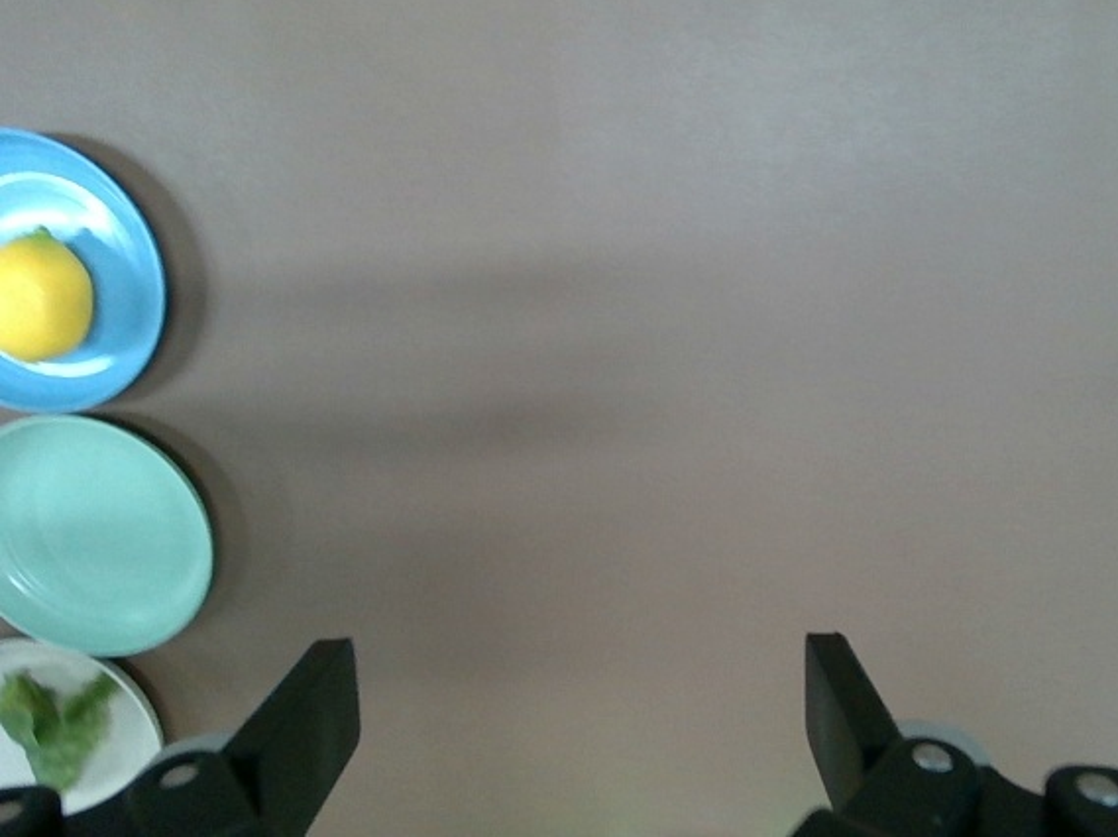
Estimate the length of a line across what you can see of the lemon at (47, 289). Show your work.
True size ≈ 8.4 cm
Edges: (47, 232), (47, 358)
Size in pixels = 358 − 232 = 126 px
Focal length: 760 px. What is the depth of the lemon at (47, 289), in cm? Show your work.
Depth = focal length × true size ÷ size in pixels = 760 × 8.4 ÷ 126 = 50.7 cm
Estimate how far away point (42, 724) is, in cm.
59.9
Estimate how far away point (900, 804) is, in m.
0.094
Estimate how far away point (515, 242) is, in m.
0.530
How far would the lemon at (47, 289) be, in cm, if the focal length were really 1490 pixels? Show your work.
Depth = focal length × true size ÷ size in pixels = 1490 × 8.4 ÷ 126 = 99.3 cm
